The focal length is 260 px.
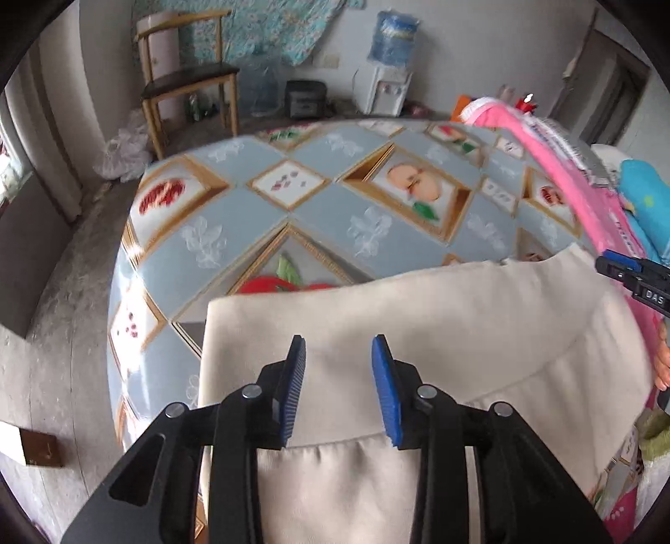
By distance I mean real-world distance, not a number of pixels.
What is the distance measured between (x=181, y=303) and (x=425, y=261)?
0.210 meters

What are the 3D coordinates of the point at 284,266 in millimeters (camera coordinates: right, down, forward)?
(-40, -12, 202)

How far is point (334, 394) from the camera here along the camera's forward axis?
133 mm

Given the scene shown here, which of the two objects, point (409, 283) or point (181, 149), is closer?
point (409, 283)

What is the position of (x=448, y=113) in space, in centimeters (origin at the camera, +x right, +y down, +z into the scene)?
(94.9, -141.1, 167.2)

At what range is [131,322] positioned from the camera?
0.163 meters

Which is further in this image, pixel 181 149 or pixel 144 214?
pixel 181 149

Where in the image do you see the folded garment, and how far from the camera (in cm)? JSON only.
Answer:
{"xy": [418, 317], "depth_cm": 15.8}

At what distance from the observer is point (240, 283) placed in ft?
0.619

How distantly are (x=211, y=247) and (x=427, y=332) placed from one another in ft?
0.600

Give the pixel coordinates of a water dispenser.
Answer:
(387, 79)

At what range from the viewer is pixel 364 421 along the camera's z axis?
126 mm

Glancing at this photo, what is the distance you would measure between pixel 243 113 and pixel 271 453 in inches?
65.94

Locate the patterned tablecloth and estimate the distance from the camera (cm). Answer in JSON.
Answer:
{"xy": [260, 218], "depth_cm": 22.5}

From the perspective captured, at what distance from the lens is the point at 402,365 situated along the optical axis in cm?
9.3

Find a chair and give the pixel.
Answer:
(188,79)

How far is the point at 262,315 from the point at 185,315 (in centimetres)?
6.7

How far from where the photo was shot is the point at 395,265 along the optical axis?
218 mm

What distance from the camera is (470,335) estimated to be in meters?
0.151

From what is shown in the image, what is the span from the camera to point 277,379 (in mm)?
85

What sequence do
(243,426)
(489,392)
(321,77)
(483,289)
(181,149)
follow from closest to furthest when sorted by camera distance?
(243,426) < (489,392) < (483,289) < (181,149) < (321,77)
